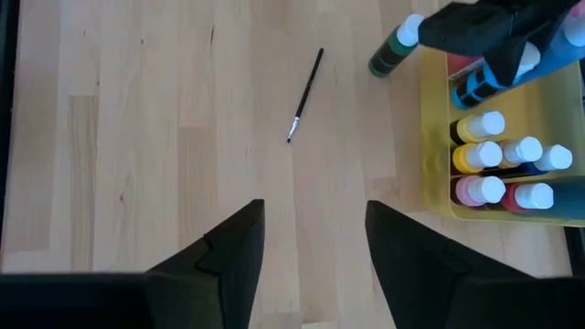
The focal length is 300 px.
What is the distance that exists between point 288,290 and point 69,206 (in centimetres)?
27.3

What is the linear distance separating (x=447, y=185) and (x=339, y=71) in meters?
0.199

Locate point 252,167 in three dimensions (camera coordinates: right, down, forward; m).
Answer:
(-0.048, 0.006, 0.373)

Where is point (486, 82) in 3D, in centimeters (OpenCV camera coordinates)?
(22.7, -9.3, 34.2)

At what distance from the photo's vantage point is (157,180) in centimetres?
35.6

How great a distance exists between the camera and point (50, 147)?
13.65 inches

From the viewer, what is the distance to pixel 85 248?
33.6cm

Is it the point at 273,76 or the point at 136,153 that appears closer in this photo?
the point at 136,153

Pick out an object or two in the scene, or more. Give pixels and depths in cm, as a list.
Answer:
- thin dark white-tipped brush [304, 94]: 39.3 cm
- white cap [409, 31]: 31.9 cm

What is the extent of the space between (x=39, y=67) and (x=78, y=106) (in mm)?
67

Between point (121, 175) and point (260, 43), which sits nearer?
point (121, 175)

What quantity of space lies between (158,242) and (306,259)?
177mm

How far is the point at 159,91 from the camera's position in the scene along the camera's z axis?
1.218 ft

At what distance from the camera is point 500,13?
20.6 cm

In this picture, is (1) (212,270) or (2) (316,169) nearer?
(1) (212,270)

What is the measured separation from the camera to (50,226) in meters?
0.335

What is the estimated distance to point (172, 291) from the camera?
4.1cm

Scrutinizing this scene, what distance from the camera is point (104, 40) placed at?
14.63 inches
